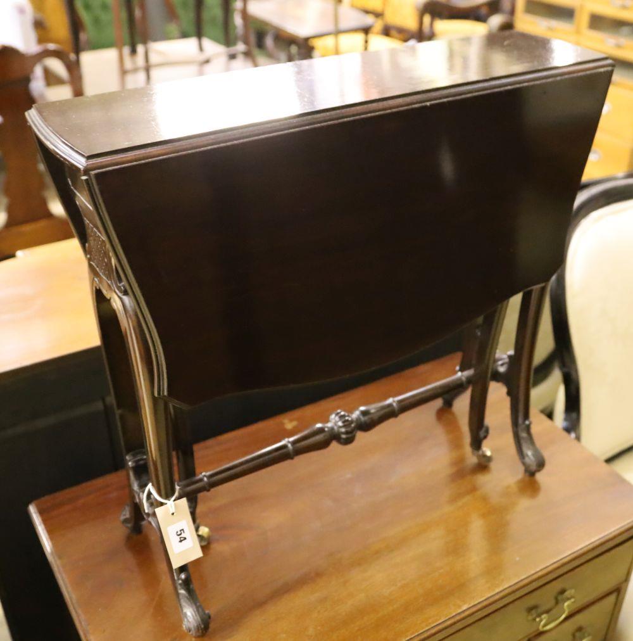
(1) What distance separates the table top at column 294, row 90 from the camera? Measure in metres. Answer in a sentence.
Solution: The table top at column 294, row 90 is at a depth of 1.330 metres.
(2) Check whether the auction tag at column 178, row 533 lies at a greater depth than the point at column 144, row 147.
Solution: yes
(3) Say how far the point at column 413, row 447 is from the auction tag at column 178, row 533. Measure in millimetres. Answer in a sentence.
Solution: A straight line from the point at column 413, row 447 to the auction tag at column 178, row 533 would be 482 millimetres long.
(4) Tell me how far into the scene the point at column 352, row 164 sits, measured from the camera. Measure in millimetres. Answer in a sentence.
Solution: The point at column 352, row 164 is at a depth of 1287 millimetres.
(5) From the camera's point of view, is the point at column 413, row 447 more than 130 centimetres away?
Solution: yes
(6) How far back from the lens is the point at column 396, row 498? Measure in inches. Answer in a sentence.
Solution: From where the picture was taken, the point at column 396, row 498 is about 65.9 inches away.
